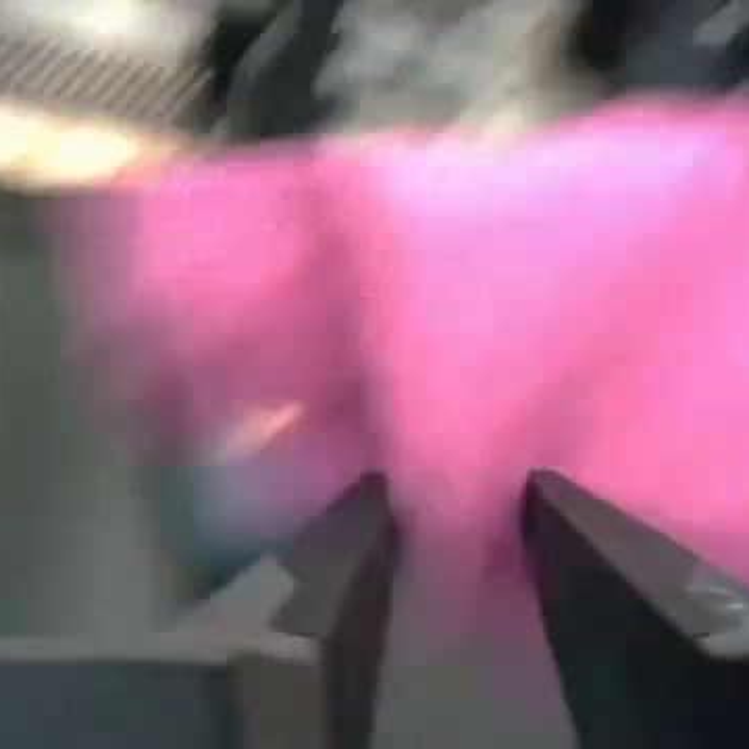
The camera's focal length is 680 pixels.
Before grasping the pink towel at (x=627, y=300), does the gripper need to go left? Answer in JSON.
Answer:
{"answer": false}
